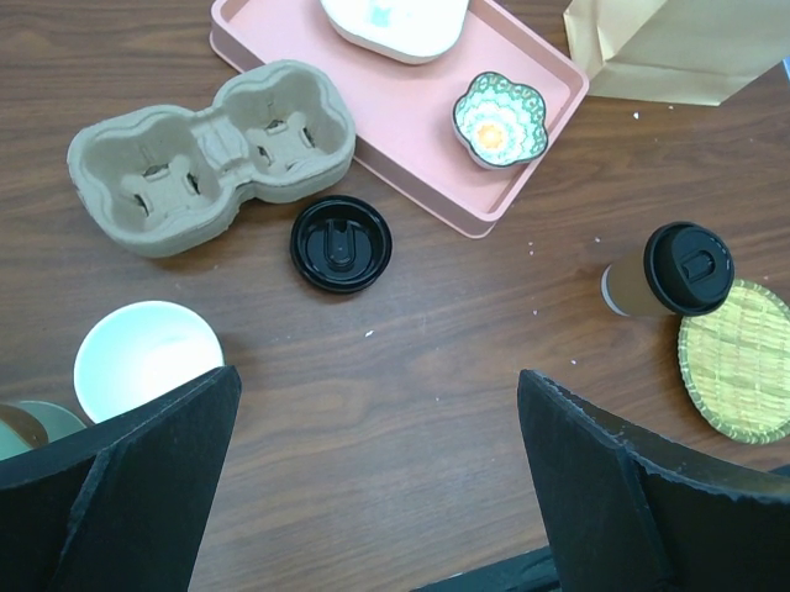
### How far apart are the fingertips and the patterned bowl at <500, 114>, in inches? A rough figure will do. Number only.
17

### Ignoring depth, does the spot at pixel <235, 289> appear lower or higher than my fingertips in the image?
higher

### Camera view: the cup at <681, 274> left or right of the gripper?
right

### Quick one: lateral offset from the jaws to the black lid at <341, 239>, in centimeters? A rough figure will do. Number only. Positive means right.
-5

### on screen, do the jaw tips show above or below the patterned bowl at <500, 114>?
below

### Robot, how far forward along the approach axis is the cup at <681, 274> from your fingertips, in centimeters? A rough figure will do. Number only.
21

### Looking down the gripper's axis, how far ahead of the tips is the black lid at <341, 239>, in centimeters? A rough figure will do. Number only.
26

